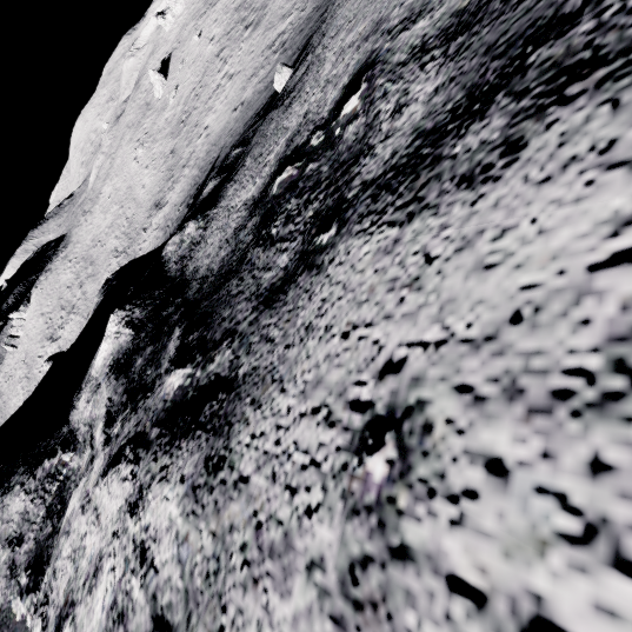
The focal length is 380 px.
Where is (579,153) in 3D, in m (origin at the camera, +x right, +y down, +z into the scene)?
(0.51, -0.31, 0.72)

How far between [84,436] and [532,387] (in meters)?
3.79

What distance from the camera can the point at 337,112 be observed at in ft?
6.89

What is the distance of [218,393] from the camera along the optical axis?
5.29ft

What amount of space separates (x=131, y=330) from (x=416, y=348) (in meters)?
3.33

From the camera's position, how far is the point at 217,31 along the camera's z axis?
138ft

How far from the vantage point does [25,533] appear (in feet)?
10.6

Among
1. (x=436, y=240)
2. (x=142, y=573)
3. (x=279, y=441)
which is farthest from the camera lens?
(x=142, y=573)

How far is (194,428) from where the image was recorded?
1590 mm

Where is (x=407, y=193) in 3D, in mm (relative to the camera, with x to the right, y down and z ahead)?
(284, -374, 1161)

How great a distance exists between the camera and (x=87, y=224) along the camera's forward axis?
6474 cm

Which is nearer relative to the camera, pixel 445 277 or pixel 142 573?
pixel 445 277

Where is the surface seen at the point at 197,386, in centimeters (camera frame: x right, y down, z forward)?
(-56, 34, 178)

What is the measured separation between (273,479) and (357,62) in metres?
2.16

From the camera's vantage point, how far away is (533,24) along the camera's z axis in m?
1.05

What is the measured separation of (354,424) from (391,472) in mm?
167

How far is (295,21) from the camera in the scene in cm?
2456

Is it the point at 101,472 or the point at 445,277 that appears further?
the point at 101,472

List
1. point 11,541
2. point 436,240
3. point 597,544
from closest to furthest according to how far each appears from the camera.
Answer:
point 597,544
point 436,240
point 11,541

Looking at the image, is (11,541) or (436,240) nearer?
(436,240)

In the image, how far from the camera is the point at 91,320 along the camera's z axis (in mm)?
7039

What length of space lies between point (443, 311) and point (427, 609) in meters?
0.54

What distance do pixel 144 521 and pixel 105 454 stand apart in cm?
99
